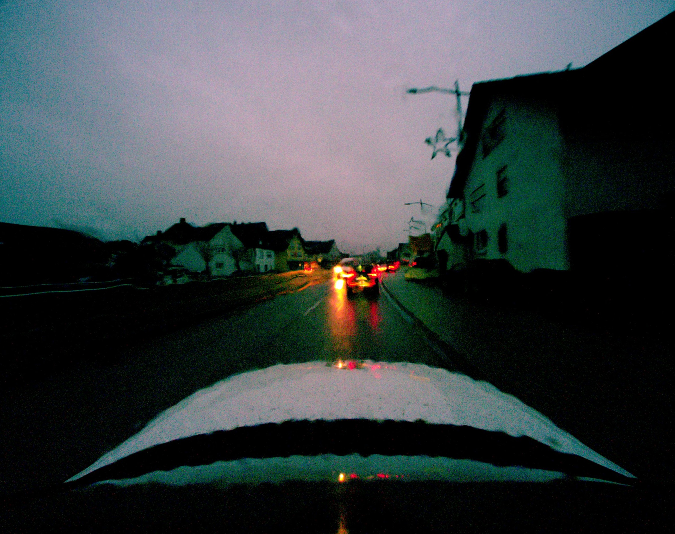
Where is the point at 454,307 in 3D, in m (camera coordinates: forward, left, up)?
(8.29, -3.69, -1.34)

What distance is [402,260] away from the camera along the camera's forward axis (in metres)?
22.8

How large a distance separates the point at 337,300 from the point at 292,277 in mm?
10881

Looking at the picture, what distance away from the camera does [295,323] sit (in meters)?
7.04

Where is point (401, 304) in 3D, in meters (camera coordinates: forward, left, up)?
(9.65, -2.27, -1.46)

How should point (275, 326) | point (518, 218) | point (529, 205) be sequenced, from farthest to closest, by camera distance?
1. point (518, 218)
2. point (529, 205)
3. point (275, 326)

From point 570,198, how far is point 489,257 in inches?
258

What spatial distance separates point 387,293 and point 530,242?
664 centimetres

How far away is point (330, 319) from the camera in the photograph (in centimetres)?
750

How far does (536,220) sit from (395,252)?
13.0m

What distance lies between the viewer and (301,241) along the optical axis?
74.8 m

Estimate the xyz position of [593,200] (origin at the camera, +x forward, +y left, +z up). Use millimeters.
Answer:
(8597, -8541, 2166)

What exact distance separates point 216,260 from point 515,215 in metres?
40.5

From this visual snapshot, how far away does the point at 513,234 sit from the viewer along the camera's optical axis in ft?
39.9

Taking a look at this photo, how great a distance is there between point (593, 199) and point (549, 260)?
236 cm

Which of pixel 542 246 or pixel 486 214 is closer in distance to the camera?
pixel 542 246

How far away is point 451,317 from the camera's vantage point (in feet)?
22.8

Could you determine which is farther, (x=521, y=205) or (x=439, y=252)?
(x=439, y=252)

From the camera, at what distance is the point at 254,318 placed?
8.04 meters

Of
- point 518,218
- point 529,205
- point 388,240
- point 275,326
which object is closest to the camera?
point 275,326

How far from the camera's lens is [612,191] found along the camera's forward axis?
8.49 meters

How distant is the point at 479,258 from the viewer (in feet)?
54.1

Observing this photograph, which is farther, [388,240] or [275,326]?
[388,240]
